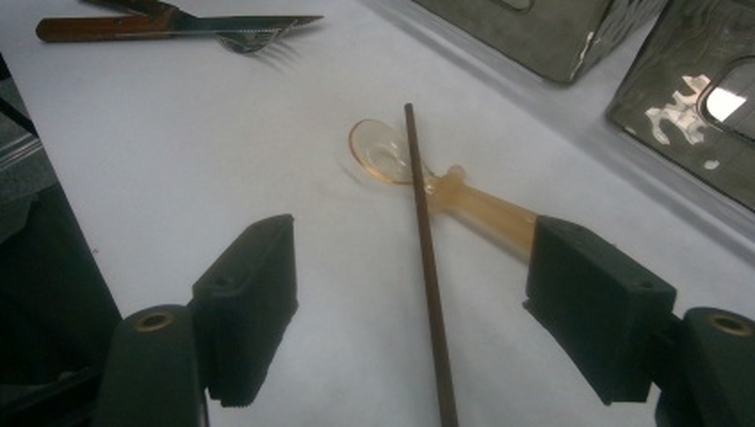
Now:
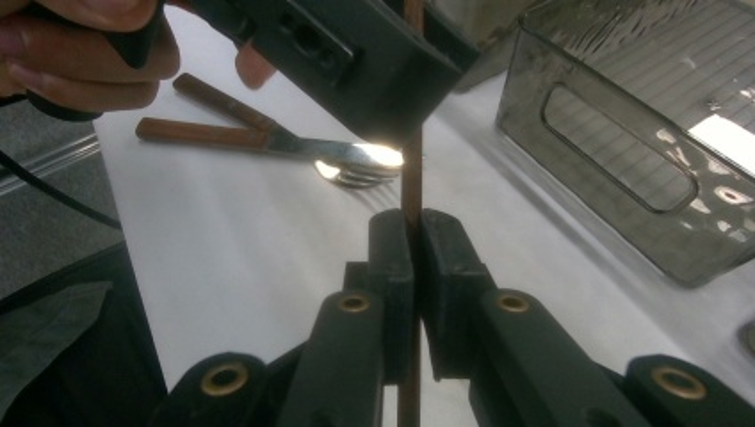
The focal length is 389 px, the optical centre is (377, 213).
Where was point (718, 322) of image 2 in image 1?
[588, 109]
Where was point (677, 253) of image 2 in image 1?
[545, 49]
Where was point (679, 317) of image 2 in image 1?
[555, 110]
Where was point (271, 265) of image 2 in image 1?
[179, 124]
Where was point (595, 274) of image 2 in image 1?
[481, 89]
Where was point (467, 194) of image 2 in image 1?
[364, 45]
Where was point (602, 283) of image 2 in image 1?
[488, 95]
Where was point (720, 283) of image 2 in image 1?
[590, 81]
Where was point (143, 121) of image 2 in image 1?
[42, 21]
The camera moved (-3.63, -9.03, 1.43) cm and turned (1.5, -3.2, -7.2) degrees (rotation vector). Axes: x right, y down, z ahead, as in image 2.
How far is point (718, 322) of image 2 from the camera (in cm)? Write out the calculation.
Match in image 1: (588, 109)
Lens distortion: small
With the camera's turn undone = (588, 109) rotated by (-1.5, 3.2, 7.2) degrees = (627, 146)
Shift in y = 146 - 322 = -176 px
Pixels from centre = 146 - 213 = -67 px
Depth = (focal length * move down - pixels from centre * move ahead) / shift = (389 * (-9.03) - (-67) * 1.43) / (-176) = (-3512.67 - (-95.81)) / (-176) = -3416.86 / (-176) = 19.4 cm
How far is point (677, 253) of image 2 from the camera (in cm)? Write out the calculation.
Match in image 1: (545, 49)
Lens distortion: small
With the camera's turn undone = (545, 49) rotated by (-1.5, 3.2, 7.2) degrees = (589, 81)
Shift in y = 81 - 253 = -172 px
Pixels from centre = 81 - 213 = -132 px
Depth = (focal length * move down - pixels from centre * move ahead) / shift = (389 * (-9.03) - (-132) * 1.43) / (-172) = (-3512.67 - (-188.76)) / (-172) = -3323.91 / (-172) = 19.3 cm
